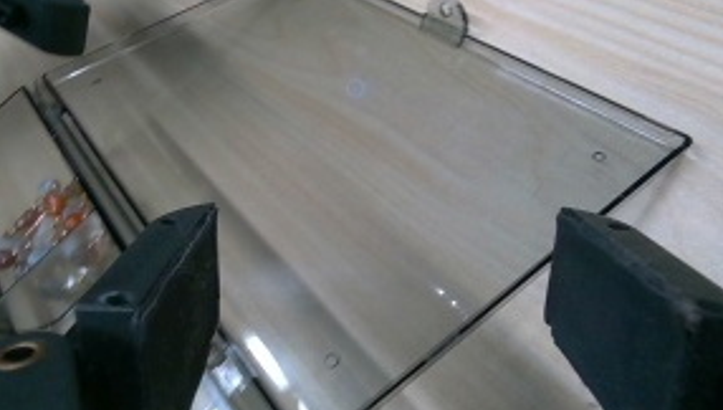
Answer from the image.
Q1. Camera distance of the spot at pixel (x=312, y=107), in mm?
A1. around 205 millimeters

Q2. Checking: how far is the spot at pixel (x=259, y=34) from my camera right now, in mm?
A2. around 239 millimeters

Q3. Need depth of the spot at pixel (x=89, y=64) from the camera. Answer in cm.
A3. around 27.7 centimeters

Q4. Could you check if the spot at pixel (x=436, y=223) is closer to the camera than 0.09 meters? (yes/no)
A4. no

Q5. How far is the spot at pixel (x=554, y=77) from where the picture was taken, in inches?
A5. around 6.9 inches

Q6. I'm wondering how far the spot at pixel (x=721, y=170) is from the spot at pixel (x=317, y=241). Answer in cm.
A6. around 11.1 centimeters

